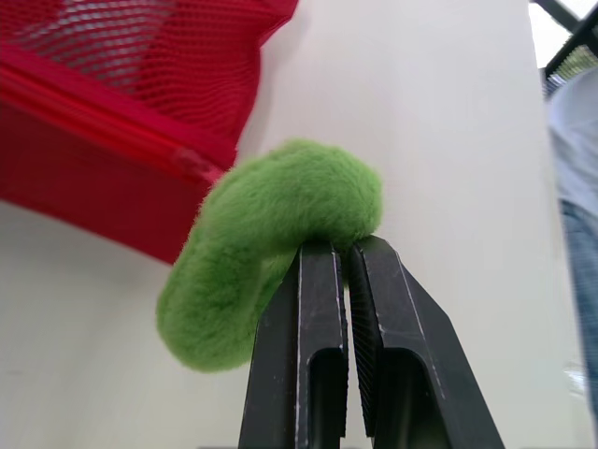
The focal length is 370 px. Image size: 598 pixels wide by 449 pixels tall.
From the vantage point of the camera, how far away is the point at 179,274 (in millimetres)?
82

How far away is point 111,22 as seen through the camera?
0.530ft

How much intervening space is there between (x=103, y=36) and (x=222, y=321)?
0.473 ft

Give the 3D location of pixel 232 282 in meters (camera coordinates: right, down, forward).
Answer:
(-0.015, 0.013, 0.083)

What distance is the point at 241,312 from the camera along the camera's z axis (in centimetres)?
8.7

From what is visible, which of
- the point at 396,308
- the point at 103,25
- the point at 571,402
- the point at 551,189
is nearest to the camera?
the point at 396,308

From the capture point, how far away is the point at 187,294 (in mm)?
81

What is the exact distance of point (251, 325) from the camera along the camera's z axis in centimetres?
9.0

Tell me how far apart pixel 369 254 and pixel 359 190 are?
1.6 cm

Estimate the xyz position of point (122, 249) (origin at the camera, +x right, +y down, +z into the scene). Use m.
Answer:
(-0.067, 0.010, 0.138)

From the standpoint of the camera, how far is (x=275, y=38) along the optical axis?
0.22 meters

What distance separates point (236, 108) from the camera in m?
0.18

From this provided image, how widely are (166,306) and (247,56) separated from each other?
0.16 m

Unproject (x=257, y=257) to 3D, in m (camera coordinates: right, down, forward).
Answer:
(-0.010, 0.008, 0.083)

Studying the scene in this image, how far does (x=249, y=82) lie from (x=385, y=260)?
0.504 ft

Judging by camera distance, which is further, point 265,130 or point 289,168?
point 265,130

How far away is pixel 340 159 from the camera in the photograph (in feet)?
0.28

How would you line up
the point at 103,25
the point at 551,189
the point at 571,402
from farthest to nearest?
the point at 551,189
the point at 571,402
the point at 103,25

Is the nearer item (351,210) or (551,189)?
(351,210)

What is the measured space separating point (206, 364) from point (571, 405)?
0.24 metres

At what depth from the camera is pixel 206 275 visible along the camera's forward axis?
80 mm

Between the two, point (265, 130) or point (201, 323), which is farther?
point (265, 130)
